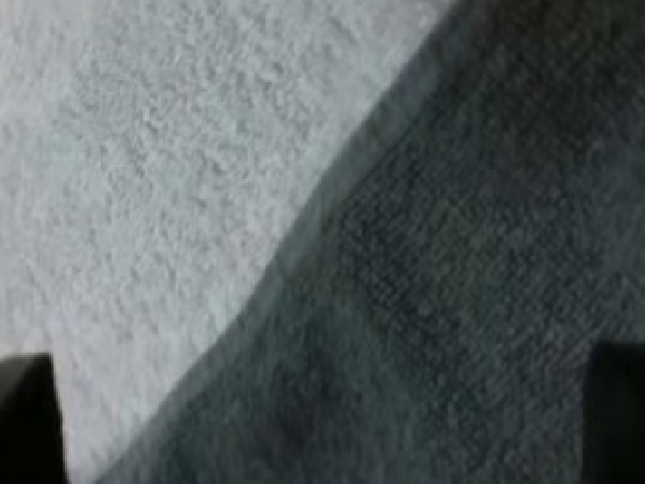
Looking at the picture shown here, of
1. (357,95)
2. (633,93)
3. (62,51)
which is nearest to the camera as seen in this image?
(633,93)

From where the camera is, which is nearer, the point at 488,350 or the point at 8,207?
the point at 488,350

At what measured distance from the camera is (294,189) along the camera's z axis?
24.0 centimetres

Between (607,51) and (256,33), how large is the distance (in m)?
0.082

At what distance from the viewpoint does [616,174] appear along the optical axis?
188 mm

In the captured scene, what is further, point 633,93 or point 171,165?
point 171,165

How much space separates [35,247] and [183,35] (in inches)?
3.44

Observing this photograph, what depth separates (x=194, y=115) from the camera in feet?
0.833

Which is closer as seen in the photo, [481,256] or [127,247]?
[481,256]

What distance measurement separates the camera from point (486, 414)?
215mm

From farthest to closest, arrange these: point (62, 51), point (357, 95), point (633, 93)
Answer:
point (62, 51) → point (357, 95) → point (633, 93)

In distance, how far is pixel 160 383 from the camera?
28.3cm

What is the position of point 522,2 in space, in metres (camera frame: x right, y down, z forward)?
(0.035, -0.042, 0.194)

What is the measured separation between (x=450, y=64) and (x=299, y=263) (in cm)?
6.1

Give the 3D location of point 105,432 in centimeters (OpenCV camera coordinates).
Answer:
(-5.9, 5.2, 30.2)

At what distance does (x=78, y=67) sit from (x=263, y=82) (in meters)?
0.062

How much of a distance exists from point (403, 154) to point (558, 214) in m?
0.035

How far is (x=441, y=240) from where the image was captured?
21.2 centimetres

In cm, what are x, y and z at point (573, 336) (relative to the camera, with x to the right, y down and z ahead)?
(4.4, 1.7, 20.1)

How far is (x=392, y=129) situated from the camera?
8.63 inches

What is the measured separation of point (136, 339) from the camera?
286 mm

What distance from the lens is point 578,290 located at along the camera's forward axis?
0.650 ft

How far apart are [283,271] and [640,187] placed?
0.289 ft
